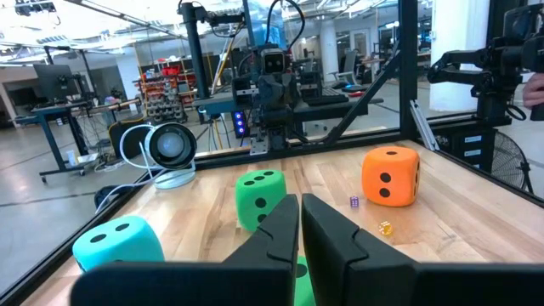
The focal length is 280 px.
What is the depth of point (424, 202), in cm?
44.4
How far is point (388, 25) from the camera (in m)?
4.370
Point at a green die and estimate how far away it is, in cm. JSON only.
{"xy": [261, 189], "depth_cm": 41.2}
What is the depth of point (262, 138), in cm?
82.7
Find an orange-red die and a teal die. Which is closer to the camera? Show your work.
Orange-red die: at (392, 161), depth ≈ 43.0 cm
Teal die: at (121, 240), depth ≈ 32.0 cm
Comparison: 32.0 < 43.0
Closer: teal die
